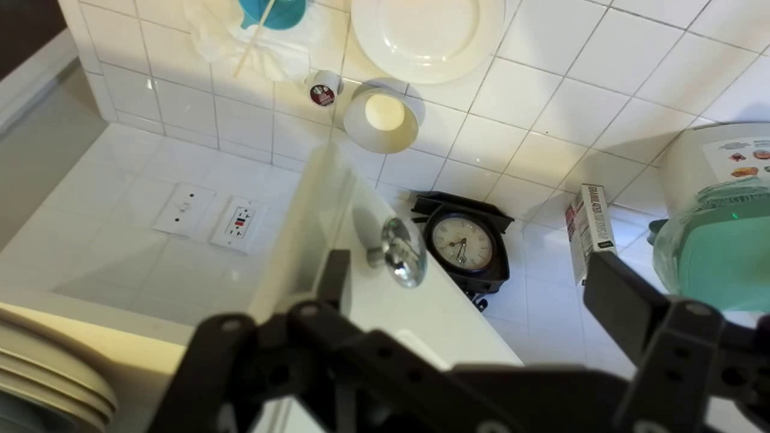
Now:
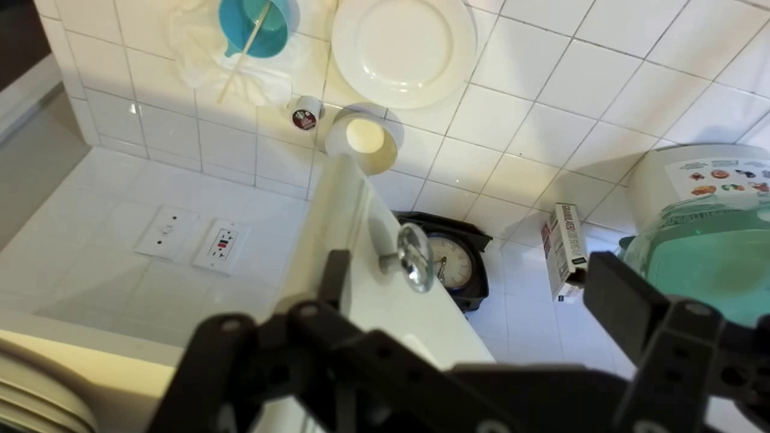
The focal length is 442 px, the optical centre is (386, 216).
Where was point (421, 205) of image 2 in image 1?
[441, 184]
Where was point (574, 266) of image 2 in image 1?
[600, 249]
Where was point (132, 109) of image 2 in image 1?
[148, 84]
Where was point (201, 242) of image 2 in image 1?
[218, 219]
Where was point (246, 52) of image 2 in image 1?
[263, 23]
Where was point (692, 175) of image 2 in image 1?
[732, 156]
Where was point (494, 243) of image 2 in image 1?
[516, 225]
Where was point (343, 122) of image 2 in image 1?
[362, 98]
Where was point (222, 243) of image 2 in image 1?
[240, 221]
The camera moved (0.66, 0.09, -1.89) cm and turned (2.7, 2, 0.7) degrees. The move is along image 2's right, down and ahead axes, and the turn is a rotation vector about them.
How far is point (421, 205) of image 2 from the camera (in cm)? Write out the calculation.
Match in image 1: (441, 184)
Lens distortion: small
Without the rotation = (441, 184) rotated by (-2.7, -2, -0.7) degrees = (425, 204)
Disparity in x = 425 − 421 = 4 px, too small to triangulate
Depth ≈ 91.2 cm
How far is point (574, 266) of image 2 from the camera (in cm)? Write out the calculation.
Match in image 1: (600, 249)
Lens distortion: small
Without the rotation = (600, 249) rotated by (-2.7, -2, -0.7) degrees = (583, 267)
Disparity in x = 583 − 574 = 9 px, too small to triangulate
Depth ≈ 75.7 cm
